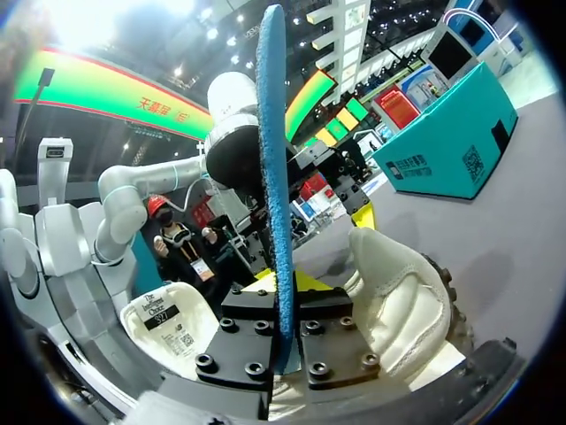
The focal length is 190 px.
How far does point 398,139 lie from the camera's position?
0.301m

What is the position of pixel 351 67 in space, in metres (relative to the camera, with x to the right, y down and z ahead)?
(2.898, -6.094, 6.437)

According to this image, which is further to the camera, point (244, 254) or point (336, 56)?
point (336, 56)

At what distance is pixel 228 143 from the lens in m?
0.139

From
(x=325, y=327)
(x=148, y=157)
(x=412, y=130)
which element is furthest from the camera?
(x=148, y=157)

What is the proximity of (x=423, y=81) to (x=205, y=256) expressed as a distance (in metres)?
8.708

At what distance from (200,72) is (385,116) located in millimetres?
6842

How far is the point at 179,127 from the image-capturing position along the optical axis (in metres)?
5.212

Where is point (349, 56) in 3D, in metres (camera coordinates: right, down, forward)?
(2.709, -6.353, 5.907)

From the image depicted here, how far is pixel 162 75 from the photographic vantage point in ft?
11.612

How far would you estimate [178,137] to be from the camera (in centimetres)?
536.9

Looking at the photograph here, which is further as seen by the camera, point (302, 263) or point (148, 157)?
point (148, 157)

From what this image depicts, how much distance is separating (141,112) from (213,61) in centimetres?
266.5

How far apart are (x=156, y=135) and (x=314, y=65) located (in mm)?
6453

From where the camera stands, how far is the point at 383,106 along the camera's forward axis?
6052 mm

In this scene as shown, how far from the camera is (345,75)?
6.725m

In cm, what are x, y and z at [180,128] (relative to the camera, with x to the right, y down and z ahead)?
(-359.2, -253.3, 526.7)

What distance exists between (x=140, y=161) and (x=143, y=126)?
1.091 m

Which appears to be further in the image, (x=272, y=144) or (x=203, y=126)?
(x=203, y=126)

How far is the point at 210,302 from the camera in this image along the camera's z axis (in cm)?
118.3

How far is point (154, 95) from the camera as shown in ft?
12.203

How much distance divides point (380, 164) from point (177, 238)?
143.7cm

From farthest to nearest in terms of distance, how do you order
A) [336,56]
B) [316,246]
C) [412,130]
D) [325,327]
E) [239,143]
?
[336,56], [316,246], [412,130], [239,143], [325,327]
